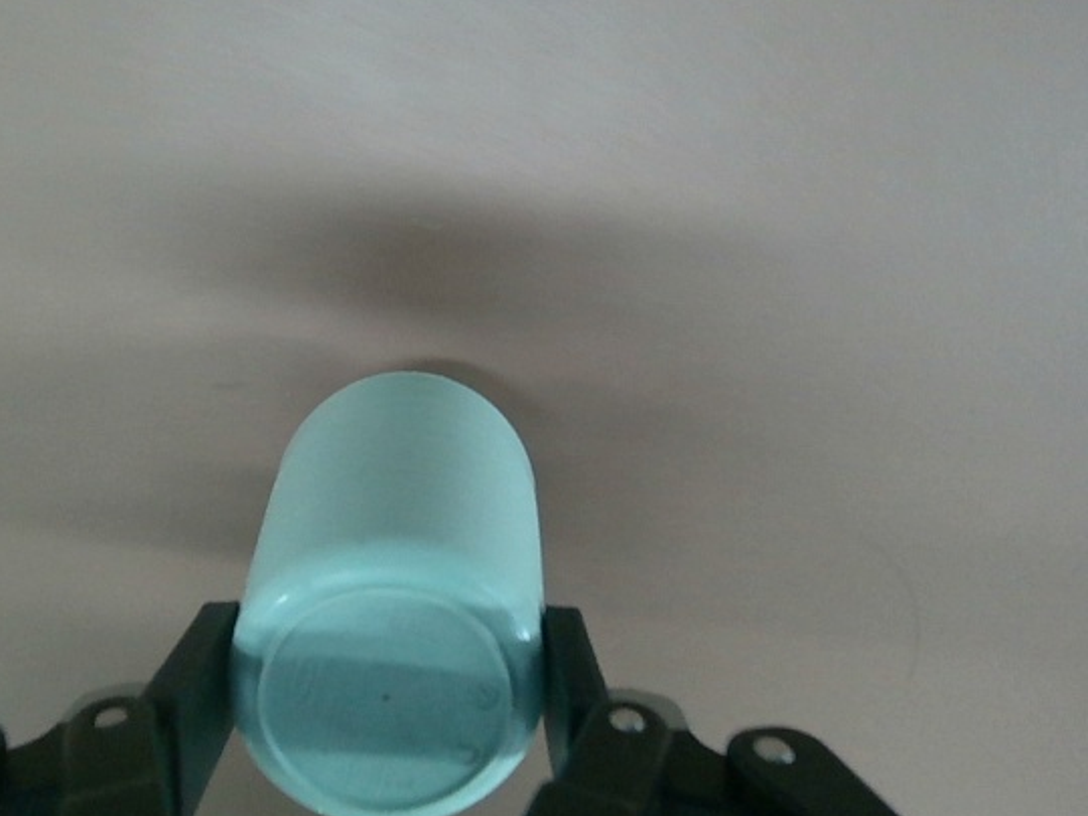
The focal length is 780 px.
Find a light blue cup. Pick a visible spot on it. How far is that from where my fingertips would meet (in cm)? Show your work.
Where the fingertips would meet: at (397, 645), depth ≈ 16.4 cm
Light blue cup: at (387, 641), depth ≈ 13.0 cm
Forward = object depth − fingertip depth = 13.0 − 16.4 = -3.4 cm
Right of the fingertips ≈ 0.1 cm
Down from the fingertips ≈ -1.3 cm
Straight-line distance = √(forward² + right² + down²) = √((-3.4)² + 0.1² + (-1.3)²) = 3.6 cm
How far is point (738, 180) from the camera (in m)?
0.234
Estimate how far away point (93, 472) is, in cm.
25.8
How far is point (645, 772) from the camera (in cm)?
10.2
